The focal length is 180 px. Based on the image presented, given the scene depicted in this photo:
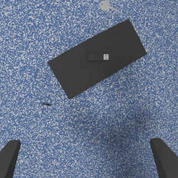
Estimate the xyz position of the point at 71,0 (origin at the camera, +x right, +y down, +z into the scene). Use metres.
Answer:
(-0.039, -0.210, 0.393)

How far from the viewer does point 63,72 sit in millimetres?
374

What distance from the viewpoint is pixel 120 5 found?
414mm

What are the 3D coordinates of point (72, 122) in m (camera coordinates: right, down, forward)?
(-0.040, 0.080, 0.426)

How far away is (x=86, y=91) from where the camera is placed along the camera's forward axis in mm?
423

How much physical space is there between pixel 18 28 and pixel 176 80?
0.433m

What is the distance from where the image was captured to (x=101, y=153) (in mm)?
449

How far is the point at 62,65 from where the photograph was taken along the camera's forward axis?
37.2 centimetres

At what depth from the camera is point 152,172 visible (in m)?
0.489

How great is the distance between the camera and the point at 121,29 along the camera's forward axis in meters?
0.386

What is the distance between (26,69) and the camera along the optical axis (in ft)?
1.289

